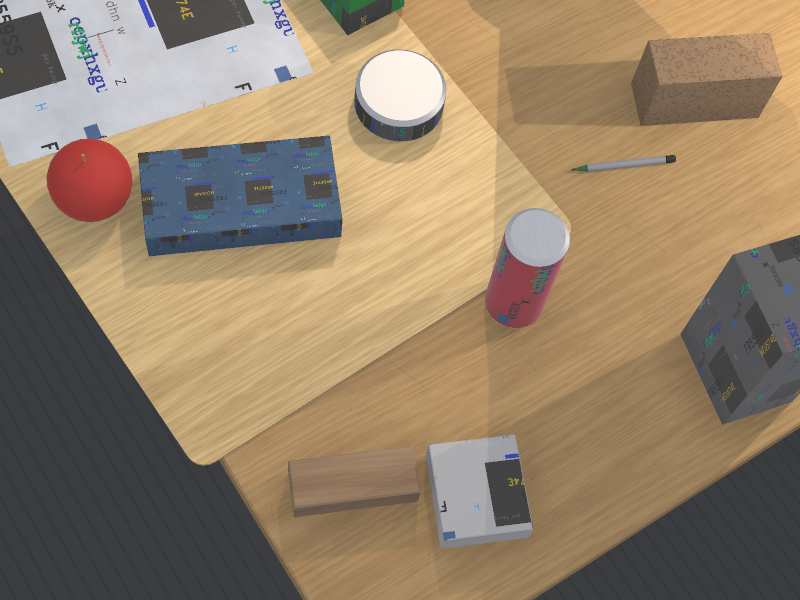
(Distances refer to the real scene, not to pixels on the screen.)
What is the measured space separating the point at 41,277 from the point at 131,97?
33.54 inches

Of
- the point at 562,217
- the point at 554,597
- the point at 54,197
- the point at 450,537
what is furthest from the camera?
the point at 554,597

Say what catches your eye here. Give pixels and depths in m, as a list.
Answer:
- box (478,491): 1.123 m
- block (353,481): 1.117 m

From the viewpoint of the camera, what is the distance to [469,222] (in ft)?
4.116

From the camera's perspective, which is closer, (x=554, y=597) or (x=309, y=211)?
(x=309, y=211)

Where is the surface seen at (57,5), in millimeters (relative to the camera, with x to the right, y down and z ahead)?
(-331, -284, 1320)

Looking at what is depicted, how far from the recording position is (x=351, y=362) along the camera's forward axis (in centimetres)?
118.9

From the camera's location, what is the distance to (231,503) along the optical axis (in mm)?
1946

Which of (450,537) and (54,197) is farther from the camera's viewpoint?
(54,197)

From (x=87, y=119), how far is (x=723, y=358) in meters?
0.615

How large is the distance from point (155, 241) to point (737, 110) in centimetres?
56.5

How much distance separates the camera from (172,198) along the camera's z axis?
1202 mm

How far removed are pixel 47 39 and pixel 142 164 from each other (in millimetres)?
189

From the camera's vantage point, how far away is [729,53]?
1.269 metres

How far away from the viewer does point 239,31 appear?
1.323 metres

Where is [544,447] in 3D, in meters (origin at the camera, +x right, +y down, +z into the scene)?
(0.124, 0.127, 1.173)

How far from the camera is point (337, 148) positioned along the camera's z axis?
1277mm

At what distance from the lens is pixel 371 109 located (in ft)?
4.124
